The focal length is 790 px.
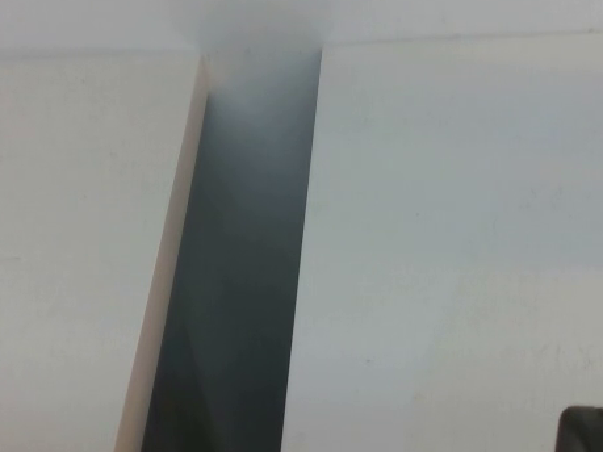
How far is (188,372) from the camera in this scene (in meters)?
0.845

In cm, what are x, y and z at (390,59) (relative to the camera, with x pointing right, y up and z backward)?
(6.4, 11.9, -57.4)

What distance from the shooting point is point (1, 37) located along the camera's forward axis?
0.626m

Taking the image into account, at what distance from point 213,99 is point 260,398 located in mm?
366

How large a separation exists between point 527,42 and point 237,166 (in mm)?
253

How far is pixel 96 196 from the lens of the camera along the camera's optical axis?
0.470 m

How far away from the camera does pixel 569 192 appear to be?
0.444 meters

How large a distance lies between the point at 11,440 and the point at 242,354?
19.48 inches

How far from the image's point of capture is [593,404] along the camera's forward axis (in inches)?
13.10

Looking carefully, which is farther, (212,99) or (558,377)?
(212,99)

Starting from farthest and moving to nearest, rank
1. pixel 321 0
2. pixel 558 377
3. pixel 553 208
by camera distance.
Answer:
pixel 321 0 → pixel 553 208 → pixel 558 377

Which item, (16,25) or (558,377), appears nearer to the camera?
(558,377)

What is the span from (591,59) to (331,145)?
203mm

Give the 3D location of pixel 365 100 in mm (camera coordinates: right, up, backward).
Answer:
(43, 83, -532)

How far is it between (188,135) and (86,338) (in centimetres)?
19.2

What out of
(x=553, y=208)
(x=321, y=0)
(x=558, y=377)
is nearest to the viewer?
(x=558, y=377)

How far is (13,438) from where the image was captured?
341 mm

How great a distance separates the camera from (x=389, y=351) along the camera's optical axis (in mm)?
358

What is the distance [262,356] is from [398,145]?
400mm

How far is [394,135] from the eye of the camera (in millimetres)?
498

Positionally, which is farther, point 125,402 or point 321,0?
point 321,0

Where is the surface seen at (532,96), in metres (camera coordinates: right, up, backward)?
(0.151, 0.084, -0.524)

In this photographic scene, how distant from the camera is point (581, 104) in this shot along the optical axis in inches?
20.23
